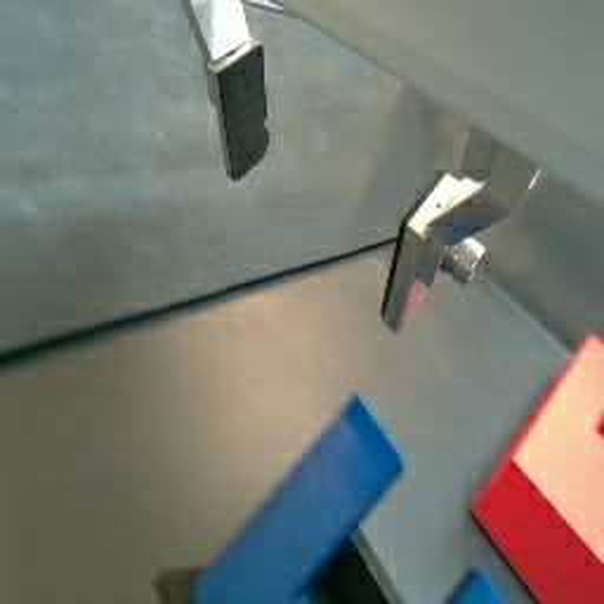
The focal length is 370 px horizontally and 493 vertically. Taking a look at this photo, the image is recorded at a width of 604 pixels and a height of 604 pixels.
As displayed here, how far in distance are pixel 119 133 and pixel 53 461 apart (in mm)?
178

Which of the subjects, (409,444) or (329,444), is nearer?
(329,444)

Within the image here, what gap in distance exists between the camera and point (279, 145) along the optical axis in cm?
37.4

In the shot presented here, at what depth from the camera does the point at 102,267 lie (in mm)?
261

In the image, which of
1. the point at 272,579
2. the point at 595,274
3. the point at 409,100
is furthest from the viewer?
the point at 409,100

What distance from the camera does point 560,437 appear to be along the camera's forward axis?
262 millimetres

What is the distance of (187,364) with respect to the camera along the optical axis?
27.1cm

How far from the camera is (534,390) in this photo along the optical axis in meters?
0.387

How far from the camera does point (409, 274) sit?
116mm

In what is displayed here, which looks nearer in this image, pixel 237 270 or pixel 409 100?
pixel 237 270

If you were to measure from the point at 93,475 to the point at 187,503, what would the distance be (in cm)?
5.4

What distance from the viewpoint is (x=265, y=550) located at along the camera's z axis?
0.511 feet

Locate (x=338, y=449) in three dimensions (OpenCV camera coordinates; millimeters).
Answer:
(19, 49, 162)

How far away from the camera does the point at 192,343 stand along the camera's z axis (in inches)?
11.16

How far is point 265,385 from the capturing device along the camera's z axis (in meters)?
0.281

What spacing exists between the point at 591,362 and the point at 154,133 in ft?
1.382

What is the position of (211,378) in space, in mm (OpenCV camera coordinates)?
(-62, 42, 270)

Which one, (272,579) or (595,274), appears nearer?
(272,579)

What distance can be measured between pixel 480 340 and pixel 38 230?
0.419m

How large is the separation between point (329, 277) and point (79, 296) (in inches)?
9.23

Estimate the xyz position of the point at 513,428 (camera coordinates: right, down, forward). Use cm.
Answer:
(20.3, 8.9, 34.0)

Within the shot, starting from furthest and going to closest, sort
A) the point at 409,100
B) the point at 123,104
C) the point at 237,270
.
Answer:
1. the point at 409,100
2. the point at 237,270
3. the point at 123,104

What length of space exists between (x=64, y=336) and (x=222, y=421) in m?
0.115
